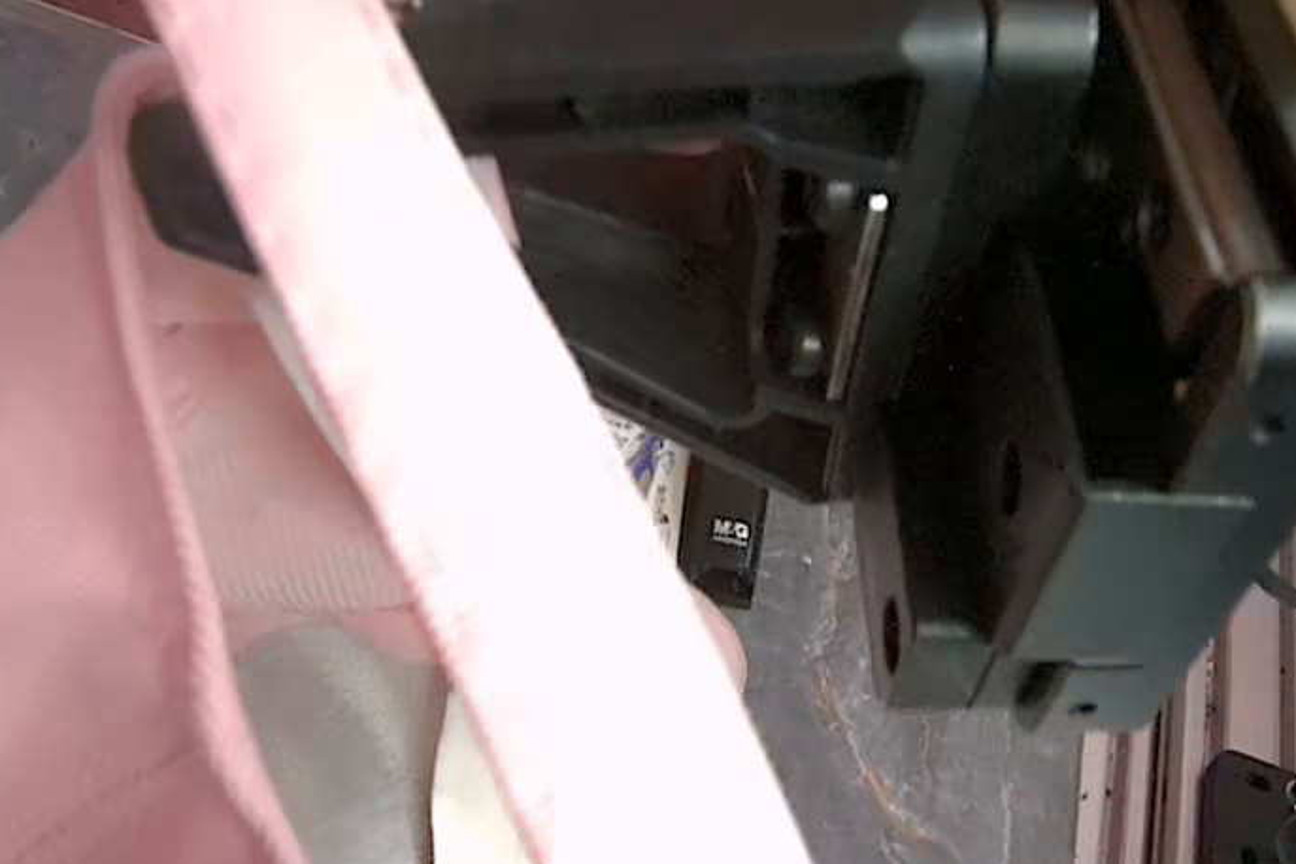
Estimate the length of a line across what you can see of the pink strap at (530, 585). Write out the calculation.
Actual size: about 1.4 cm
Edges: (429, 631), (651, 531)
Size in pixels = sqrt((651 - 429)^2 + (631 - 531)^2) = 243 px
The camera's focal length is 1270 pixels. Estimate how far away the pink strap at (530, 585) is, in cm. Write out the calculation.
Depth = focal length * actual size / size in pixels = 1270 * 1.4 / 243 = 7.3 cm
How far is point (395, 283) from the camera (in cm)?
8.1
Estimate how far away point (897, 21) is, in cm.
10.7
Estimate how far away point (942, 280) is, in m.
0.126
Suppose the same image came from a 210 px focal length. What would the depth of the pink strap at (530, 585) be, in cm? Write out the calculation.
Depth = focal length * actual size / size in pixels = 210 * 1.4 / 243 = 1.2 cm
